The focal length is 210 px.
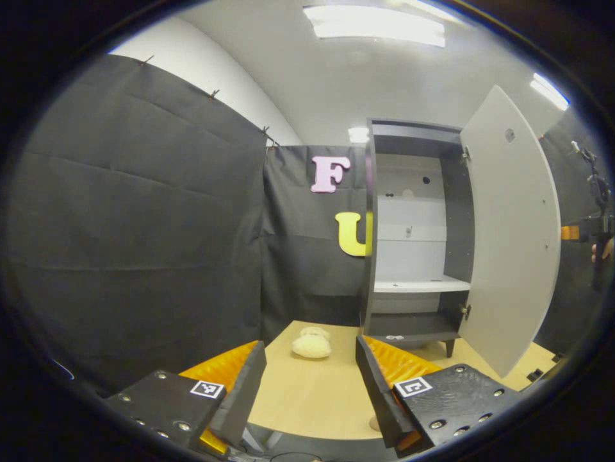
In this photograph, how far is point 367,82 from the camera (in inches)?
66.85

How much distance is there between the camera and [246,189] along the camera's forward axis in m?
1.26

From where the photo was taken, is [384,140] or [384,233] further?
[384,233]

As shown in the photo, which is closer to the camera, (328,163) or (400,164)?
(400,164)

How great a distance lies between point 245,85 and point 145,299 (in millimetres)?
2322

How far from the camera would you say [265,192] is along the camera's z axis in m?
1.43

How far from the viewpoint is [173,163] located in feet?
2.43

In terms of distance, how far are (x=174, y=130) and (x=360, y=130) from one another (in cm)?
288.6

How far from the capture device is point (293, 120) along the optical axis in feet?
9.15

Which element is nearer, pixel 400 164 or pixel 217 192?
pixel 400 164

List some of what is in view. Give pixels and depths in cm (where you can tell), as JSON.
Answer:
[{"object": "light wooden tabletop", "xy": [304, 404]}, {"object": "white shelf", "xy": [416, 285], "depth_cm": 59.0}]

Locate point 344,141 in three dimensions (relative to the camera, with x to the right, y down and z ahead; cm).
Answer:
(68.3, -183.9, 334.3)

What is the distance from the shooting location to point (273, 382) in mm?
452

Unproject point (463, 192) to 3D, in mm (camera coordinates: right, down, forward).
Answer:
(598, -168, 604)

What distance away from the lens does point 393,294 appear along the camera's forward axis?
0.79 metres

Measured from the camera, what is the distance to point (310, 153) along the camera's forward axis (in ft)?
5.06

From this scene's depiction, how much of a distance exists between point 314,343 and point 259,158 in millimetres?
1378

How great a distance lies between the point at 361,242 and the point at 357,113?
2329 mm
